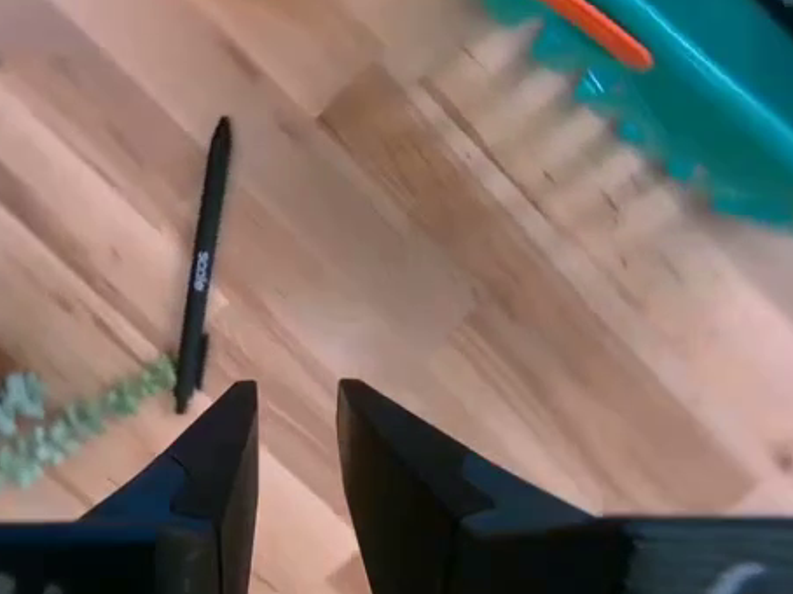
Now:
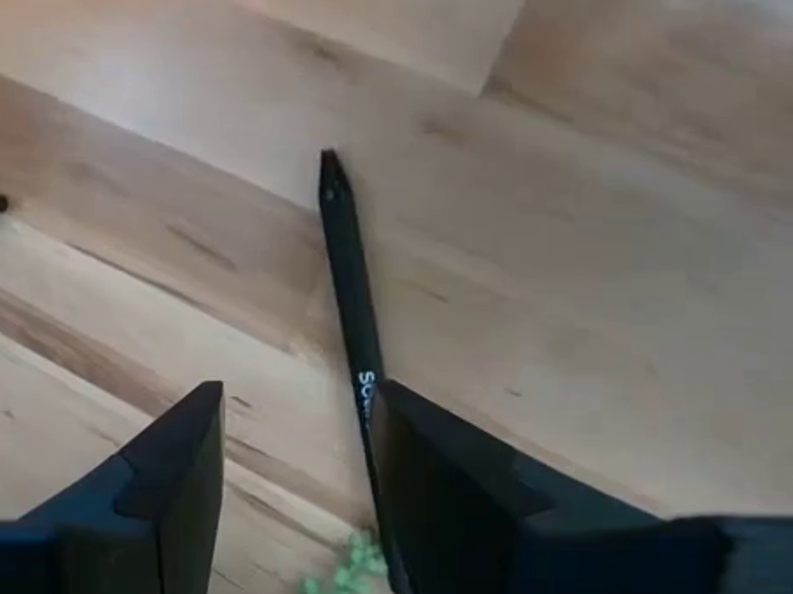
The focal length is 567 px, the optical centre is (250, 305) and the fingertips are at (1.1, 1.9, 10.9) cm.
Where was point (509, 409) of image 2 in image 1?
[276, 303]
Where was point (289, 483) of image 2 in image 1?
[129, 316]
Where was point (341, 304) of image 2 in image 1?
[202, 213]
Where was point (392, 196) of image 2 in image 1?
[252, 160]
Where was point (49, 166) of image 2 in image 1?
[35, 49]
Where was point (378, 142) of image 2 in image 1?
[251, 123]
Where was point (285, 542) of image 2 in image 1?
[112, 356]
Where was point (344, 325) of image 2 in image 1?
[199, 226]
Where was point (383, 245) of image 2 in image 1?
[237, 185]
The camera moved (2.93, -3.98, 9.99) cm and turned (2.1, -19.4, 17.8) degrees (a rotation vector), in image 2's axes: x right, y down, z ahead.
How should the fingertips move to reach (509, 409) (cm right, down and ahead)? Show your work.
In image 1: (276, 303)
Lens distortion: small
Corrected for the turn = (276, 303) rotated by (-2.1, 19.4, -17.8) degrees = (477, 284)
Shift in y = 284 - 409 = -125 px
Pixels from centre = 284 - 305 = -21 px
Depth = (focal length × move down - pixels from centre × move ahead) / shift = (567 × (-3.98) - (-21) × 9.99) / (-125) = (-2256.66 - (-209.79)) / (-125) = -2046.87 / (-125) = 16.4 cm
Right of the camera = (x - centre x) × depth / focal length = (509 - 250) × 16.4 / 567 = 7.5 cm
Down from the camera = (y - centre y) × depth / focal length = (409 - 305) × 16.4 / 567 = 3.0 cm
From the fingertips = (right, down, depth) - fingertips = (7.5, 3.0, 16.4) - (1.1, 1.9, 10.9) = (6.4, 1.1, 5.5) cm
Is that point where the fingertips would close? no
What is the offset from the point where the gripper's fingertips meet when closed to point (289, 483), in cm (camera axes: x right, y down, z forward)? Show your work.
In image 1: (129, 316)
Lens distortion: small
Corrected for the turn = (129, 316) rotated by (-2.1, 19.4, -17.8) degrees = (332, 343)
Shift in y = 343 - 483 = -140 px
Pixels from centre = 343 - 305 = 38 px
Depth = (focal length × move down - pixels from centre × move ahead) / shift = (567 × (-3.98) - 38 × 9.99) / (-140) = (-2256.66 - 379.62) / (-140) = -2636.28 / (-140) = 18.8 cm
Right of the camera = (x - centre x) × depth / focal length = (289 - 250) × 18.8 / 567 = 1.3 cm
Down from the camera = (y - centre y) × depth / focal length = (483 - 305) × 18.8 / 567 = 5.9 cm
From the fingertips = (right, down, depth) - fingertips = (1.3, 5.9, 18.8) - (1.1, 1.9, 10.9) = (0.2, 4.0, 7.9) cm
Is that point where the fingertips would close? no
